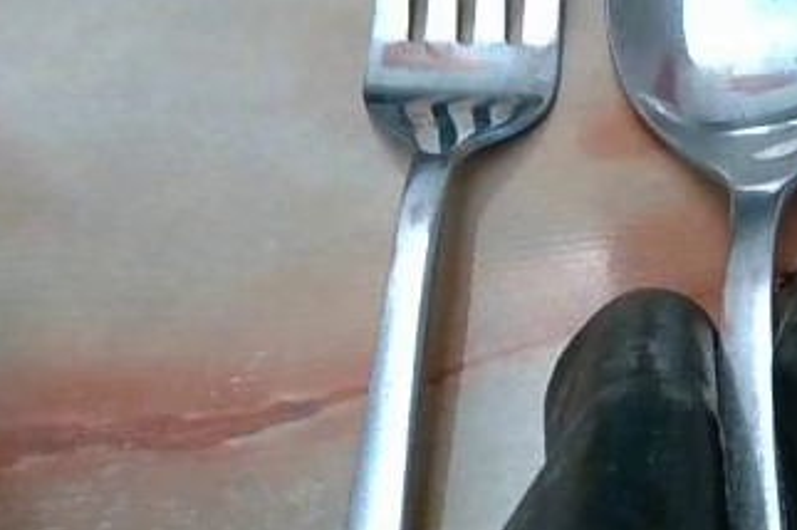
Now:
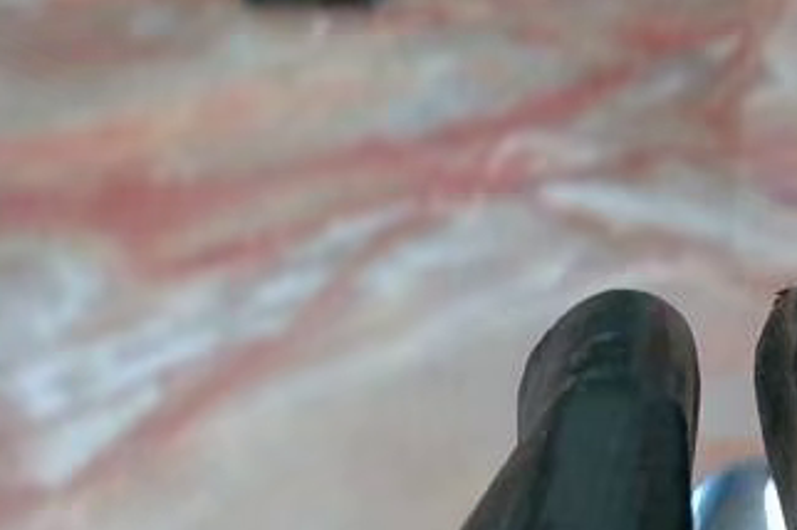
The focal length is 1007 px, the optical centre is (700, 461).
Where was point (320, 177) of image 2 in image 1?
out of view
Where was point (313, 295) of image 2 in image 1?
out of view
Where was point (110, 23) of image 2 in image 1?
out of view
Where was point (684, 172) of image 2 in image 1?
out of view
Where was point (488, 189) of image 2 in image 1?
out of view
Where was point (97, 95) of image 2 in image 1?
out of view
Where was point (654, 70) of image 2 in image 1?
out of view
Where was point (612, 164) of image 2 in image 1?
out of view
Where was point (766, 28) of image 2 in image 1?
out of view
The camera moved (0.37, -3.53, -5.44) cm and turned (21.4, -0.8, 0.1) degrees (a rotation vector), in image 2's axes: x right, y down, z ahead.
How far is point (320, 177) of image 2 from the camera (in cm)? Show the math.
Match in image 1: out of view, so can't triangulate
Estimated depth ≈ 33.5 cm
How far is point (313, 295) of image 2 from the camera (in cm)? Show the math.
Match in image 1: out of view, so can't triangulate
Estimated depth ≈ 28.1 cm
